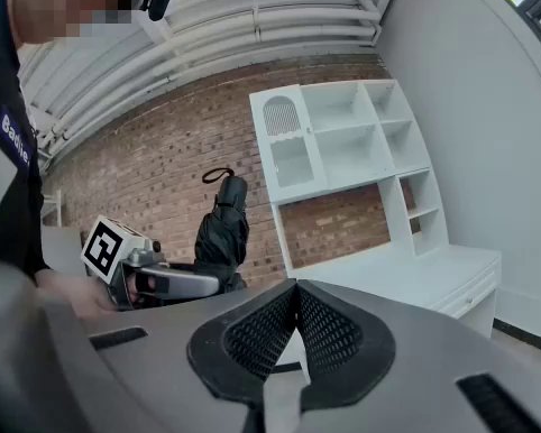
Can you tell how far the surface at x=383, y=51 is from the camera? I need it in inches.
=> It's roughly 37.8 in from the lens.
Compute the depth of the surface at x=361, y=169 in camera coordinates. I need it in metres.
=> Depth: 0.987 m.
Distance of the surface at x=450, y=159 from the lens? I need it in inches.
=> Maybe 29.7 in.
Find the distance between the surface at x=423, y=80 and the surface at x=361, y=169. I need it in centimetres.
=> Approximately 94.0 cm.
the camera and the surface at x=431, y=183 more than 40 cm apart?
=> yes
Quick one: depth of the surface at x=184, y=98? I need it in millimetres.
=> Looks like 1278 mm.
